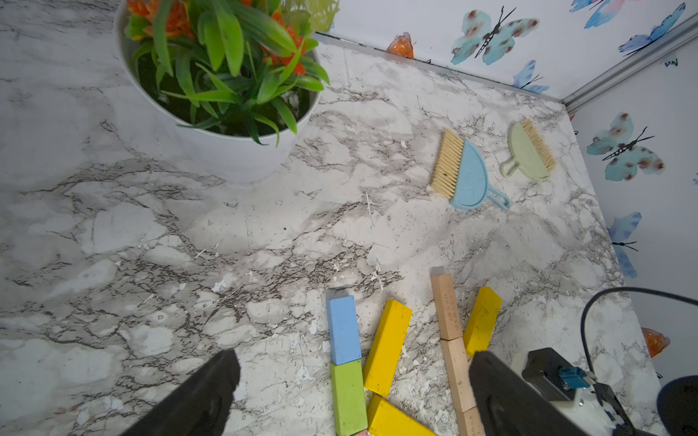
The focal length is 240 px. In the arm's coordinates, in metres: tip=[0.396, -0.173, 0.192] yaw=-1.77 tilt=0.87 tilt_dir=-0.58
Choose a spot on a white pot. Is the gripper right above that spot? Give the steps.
White pot: at (233, 158)
Going straight down, the gripper lands at: (283, 328)
Error right in the image ≈ -0.060 m
Error up in the image ≈ 0.120 m
Image right, in the arm's axes = (cos(yaw), sin(yaw)) = (cos(-1.77), sin(-1.77)) = (-0.198, -0.980)
Image up, in the arm's axes = (-sin(yaw), cos(yaw)) = (0.980, -0.198)
Move = error right × image right + error up × image up = -0.060 × (-0.198, -0.980) + 0.120 × (0.980, -0.198) = (0.129, 0.035) m
Goal = tip + move = (0.396, -0.173) + (0.129, 0.035) = (0.525, -0.138) m
Length of the move = √(0.129² + 0.035²) = 0.134 m
Lined up (within 0.02 m)? 0.134 ≥ 0.02, so no
